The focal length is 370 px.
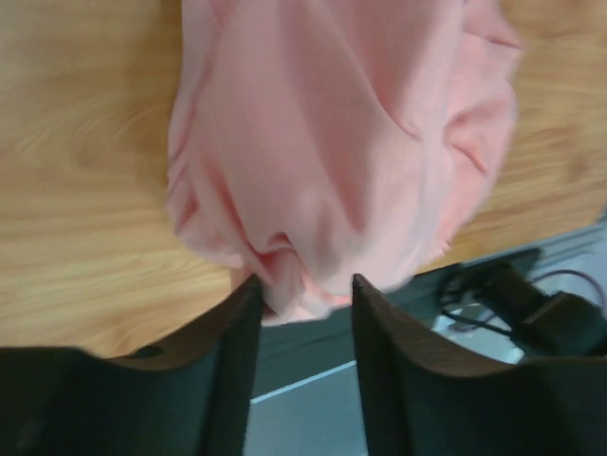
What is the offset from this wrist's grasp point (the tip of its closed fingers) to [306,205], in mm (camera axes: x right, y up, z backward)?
(0, 31, -13)

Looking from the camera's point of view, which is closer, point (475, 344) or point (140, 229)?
point (140, 229)

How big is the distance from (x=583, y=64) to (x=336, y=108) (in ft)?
1.087

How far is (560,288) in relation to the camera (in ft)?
2.312

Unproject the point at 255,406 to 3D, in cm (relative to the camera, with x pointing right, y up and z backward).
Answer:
(-6.0, -19.4, -40.8)

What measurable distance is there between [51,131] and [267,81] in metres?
0.109

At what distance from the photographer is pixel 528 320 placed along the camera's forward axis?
1.373ft

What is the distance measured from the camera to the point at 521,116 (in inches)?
13.76

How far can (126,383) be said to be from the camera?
0.042m

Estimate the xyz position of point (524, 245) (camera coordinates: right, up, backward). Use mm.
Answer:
(303, -21, -519)

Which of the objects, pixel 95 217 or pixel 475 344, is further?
pixel 475 344

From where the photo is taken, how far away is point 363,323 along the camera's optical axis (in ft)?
0.360

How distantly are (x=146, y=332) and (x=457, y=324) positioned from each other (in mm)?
432

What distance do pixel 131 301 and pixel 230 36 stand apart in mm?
187

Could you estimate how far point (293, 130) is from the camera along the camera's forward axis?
166mm

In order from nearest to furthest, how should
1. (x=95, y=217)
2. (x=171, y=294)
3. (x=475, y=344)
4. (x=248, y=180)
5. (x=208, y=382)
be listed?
(x=208, y=382), (x=248, y=180), (x=95, y=217), (x=171, y=294), (x=475, y=344)

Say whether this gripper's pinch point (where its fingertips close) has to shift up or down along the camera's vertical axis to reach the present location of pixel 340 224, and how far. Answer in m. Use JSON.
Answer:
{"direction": "up", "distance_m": 0.023}

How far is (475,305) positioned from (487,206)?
164mm

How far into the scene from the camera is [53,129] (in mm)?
179

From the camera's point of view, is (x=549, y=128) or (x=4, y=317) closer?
(x=4, y=317)

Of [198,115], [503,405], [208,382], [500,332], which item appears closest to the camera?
[503,405]

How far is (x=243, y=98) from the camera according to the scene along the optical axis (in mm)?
169

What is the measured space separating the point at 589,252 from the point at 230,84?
753 millimetres

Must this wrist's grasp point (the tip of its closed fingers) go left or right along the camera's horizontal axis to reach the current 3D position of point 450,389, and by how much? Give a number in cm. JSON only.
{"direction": "right", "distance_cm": 1.8}

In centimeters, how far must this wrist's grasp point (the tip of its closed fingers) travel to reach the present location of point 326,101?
7.9

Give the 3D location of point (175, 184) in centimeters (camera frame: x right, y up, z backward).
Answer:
(-7.9, 2.7, -21.8)

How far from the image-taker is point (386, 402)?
0.257 ft
